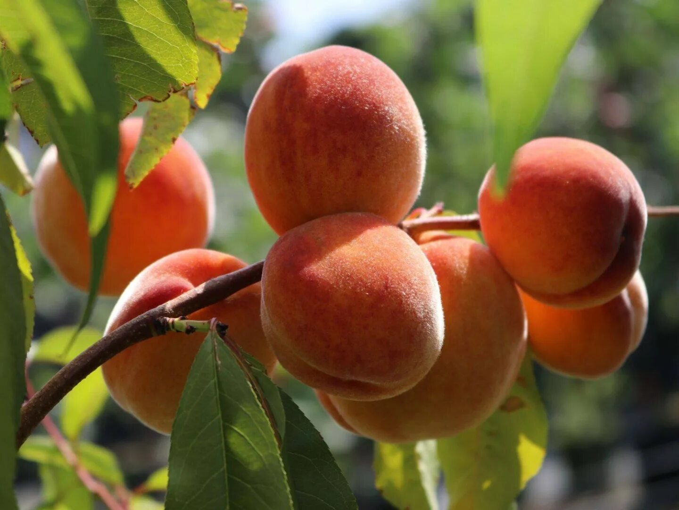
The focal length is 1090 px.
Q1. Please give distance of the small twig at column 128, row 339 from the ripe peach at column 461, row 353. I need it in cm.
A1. 11.7

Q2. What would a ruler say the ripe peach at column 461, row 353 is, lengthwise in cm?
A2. 7.1

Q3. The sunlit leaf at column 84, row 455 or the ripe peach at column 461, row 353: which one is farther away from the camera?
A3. sunlit leaf

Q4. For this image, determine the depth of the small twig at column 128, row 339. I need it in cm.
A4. 34.4

